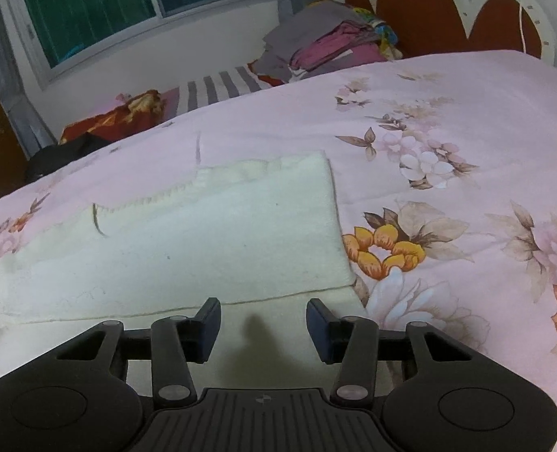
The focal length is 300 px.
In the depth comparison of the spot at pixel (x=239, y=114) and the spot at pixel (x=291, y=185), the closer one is the spot at pixel (x=291, y=185).
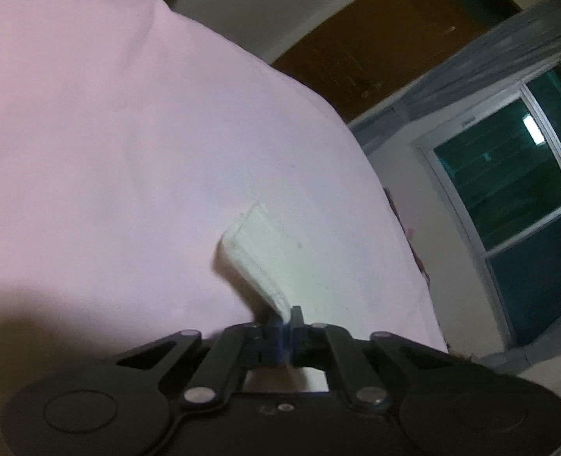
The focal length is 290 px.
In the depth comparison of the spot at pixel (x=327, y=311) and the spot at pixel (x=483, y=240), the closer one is the spot at pixel (x=327, y=311).
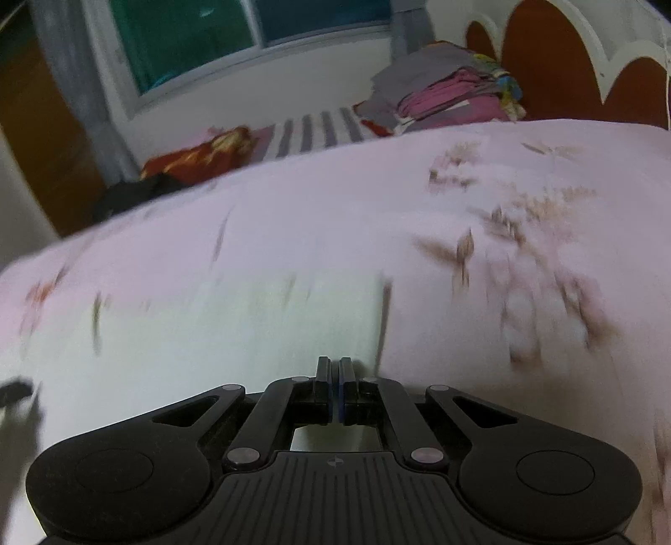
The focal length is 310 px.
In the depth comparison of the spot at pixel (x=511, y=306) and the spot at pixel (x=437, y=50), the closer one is the spot at pixel (x=511, y=306).
